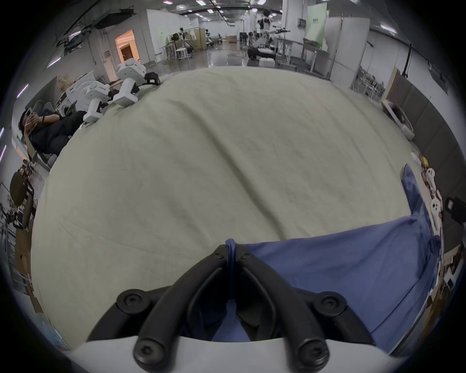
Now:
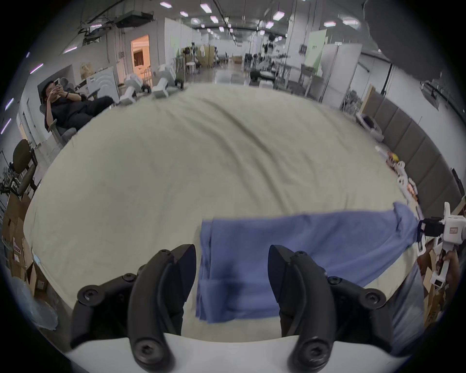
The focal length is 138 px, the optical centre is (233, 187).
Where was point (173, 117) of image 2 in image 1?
[125, 156]
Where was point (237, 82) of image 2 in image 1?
[235, 63]
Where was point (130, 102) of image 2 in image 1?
[96, 118]
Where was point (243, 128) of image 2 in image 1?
[245, 177]
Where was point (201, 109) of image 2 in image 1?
[169, 125]
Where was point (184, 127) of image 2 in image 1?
[134, 188]
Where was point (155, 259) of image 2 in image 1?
on the gripper
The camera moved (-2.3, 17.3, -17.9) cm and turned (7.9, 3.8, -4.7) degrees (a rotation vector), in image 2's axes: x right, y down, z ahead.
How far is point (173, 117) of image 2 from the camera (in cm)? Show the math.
Match in image 1: (125, 156)
Lens distortion: too large to triangulate
Depth ≈ 37.7 cm
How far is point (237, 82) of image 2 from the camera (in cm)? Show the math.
Match in image 1: (235, 63)
Lens distortion: too large to triangulate
Depth ≈ 297.4 cm
